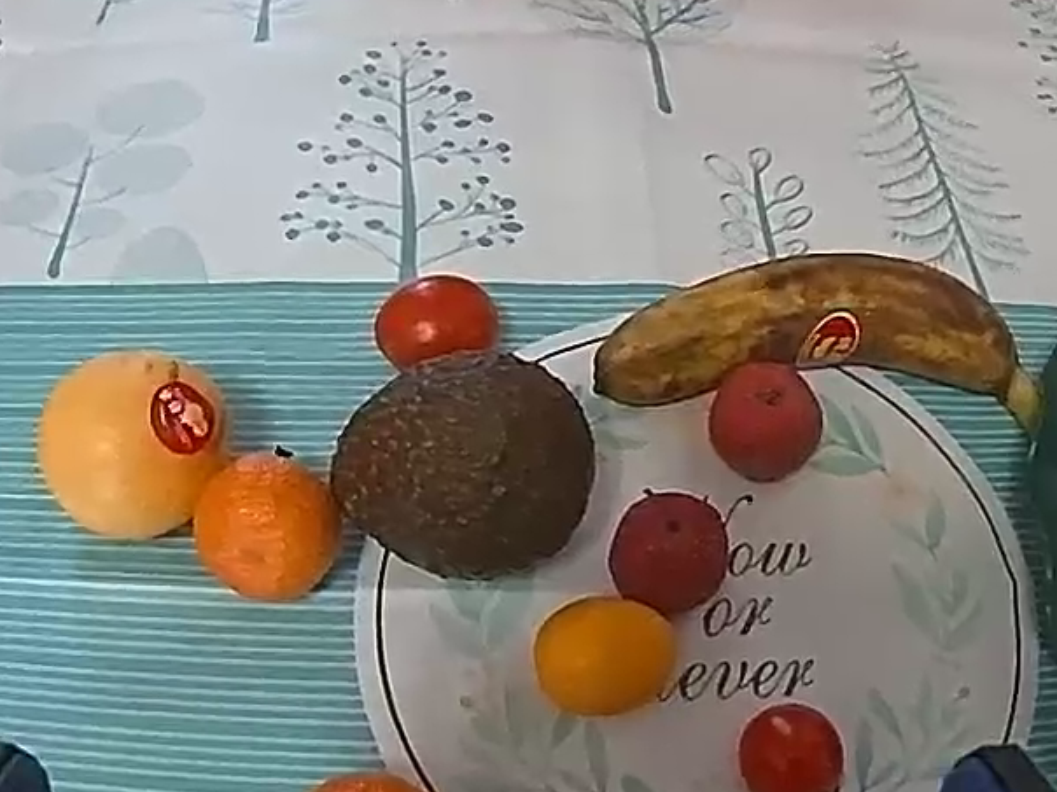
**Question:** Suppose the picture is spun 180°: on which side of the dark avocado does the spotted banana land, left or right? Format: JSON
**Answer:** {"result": "left"}

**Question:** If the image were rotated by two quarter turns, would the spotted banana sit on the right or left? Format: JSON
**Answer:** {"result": "left"}

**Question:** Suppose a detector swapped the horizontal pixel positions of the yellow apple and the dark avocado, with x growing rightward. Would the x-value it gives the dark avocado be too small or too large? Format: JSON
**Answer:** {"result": "too small"}

